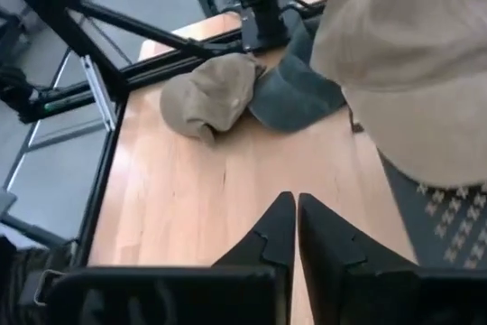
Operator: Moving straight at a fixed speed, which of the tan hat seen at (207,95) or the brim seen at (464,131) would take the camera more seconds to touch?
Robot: The tan hat.
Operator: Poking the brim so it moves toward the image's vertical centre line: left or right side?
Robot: Right.
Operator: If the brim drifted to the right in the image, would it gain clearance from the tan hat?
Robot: Yes.
